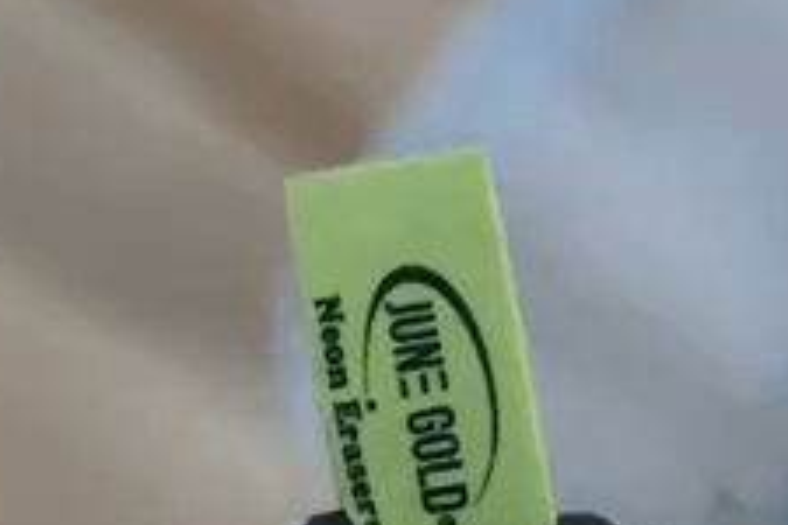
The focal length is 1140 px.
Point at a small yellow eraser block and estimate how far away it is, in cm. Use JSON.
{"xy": [422, 404], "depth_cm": 10.3}
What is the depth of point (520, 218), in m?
0.221
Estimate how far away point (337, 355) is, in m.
0.104
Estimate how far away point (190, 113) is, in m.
0.198
